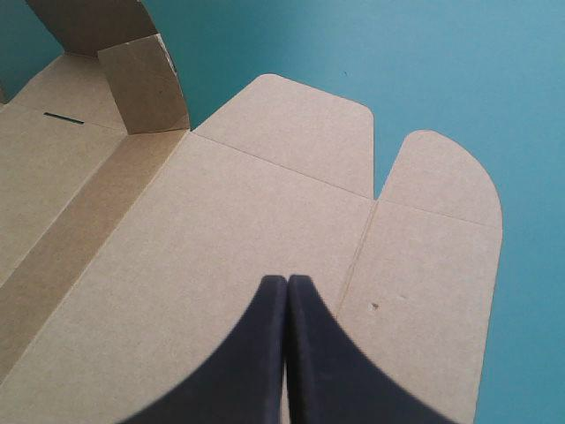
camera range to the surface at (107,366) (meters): 0.313
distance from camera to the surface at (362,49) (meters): 0.507
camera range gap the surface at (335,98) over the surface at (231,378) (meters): 0.390
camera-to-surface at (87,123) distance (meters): 0.478
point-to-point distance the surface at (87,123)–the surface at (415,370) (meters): 0.402
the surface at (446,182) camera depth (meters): 0.379
